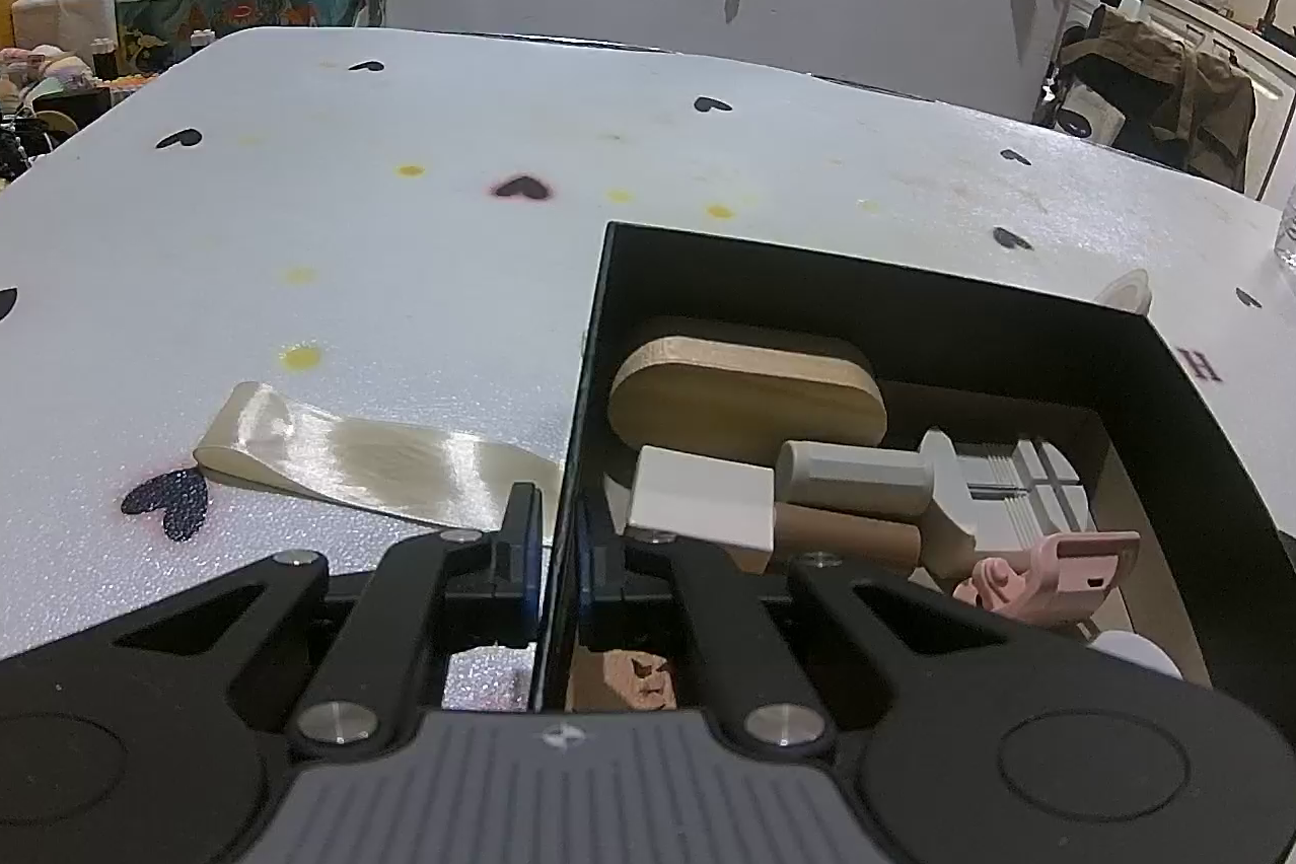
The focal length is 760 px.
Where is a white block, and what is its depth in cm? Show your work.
Position in the image: (699, 495)
Edge pixels: (631, 495), (773, 521)
Size in pixels = √((773 − 631)² + (521 − 495)²) = 144 px
True size ≈ 3.9 cm
Depth = focal length × true size / size in pixels = 760 × 3.9 / 144 = 20.6 cm
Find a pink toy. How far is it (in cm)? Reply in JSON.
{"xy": [1059, 576], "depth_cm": 15.8}
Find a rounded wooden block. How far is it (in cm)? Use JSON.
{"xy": [744, 388], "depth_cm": 21.6}
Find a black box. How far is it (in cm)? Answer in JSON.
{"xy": [866, 277], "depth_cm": 22.0}
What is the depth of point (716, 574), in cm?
9.1
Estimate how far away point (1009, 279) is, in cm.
36.0
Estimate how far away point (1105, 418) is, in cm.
22.3
